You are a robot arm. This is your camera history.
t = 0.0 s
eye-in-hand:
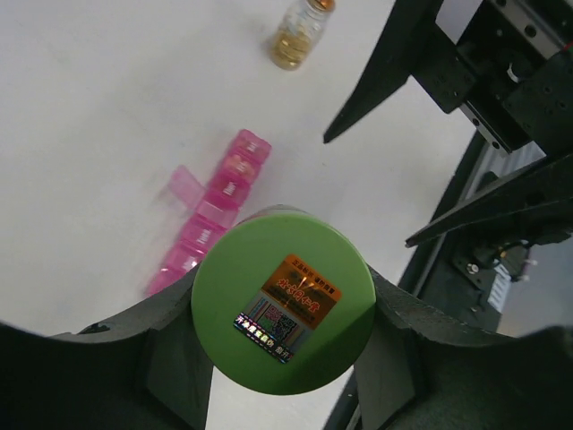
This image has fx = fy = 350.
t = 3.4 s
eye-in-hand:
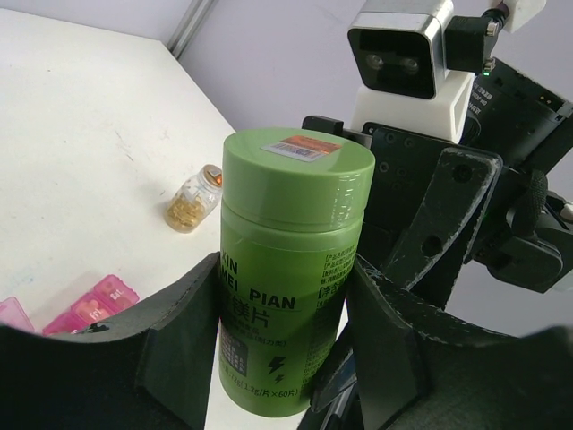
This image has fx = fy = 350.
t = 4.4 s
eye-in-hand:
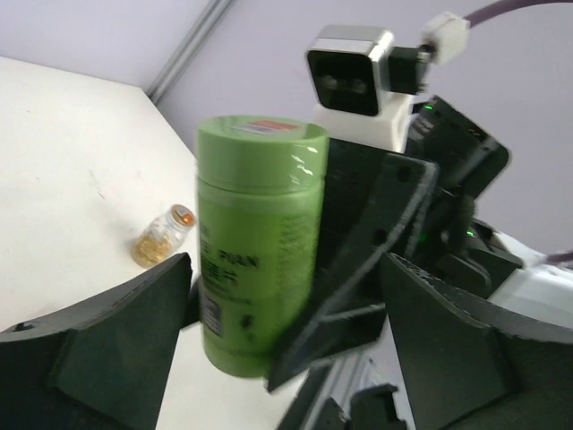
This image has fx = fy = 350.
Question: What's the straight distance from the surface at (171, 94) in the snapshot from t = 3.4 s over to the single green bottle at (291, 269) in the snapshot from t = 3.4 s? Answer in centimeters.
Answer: 65.3 centimeters

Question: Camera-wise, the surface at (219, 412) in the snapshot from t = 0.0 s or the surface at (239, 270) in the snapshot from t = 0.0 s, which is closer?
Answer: The surface at (239, 270) in the snapshot from t = 0.0 s

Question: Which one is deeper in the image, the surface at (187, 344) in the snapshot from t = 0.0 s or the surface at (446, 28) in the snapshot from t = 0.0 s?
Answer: The surface at (446, 28) in the snapshot from t = 0.0 s

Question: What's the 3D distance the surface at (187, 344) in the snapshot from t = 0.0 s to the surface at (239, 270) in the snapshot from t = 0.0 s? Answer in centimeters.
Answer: 2.4 centimeters

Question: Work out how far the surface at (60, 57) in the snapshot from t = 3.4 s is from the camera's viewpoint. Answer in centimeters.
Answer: 51.8 centimeters

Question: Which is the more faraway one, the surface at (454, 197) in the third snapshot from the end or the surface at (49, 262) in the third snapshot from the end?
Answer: The surface at (454, 197) in the third snapshot from the end

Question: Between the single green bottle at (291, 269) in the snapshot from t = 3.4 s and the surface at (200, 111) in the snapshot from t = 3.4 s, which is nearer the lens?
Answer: The single green bottle at (291, 269) in the snapshot from t = 3.4 s

